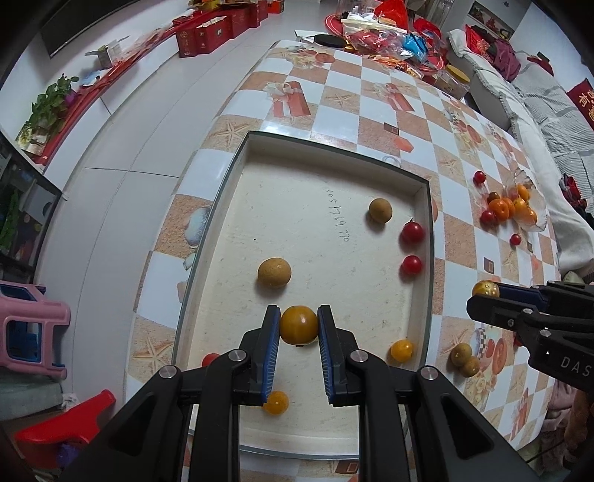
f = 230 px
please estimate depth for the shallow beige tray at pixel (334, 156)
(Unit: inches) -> It's roughly 8.9 inches from the lens.
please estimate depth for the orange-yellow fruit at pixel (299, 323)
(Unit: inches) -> It's roughly 4.3 inches from the lens.
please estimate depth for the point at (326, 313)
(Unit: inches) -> It's roughly 4.3 inches from the lens.
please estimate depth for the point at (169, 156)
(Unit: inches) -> It's roughly 34.3 inches from the lens.
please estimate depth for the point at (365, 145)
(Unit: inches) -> It's roughly 10.6 inches from the lens.
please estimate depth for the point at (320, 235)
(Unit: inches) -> It's roughly 8.6 inches from the lens.
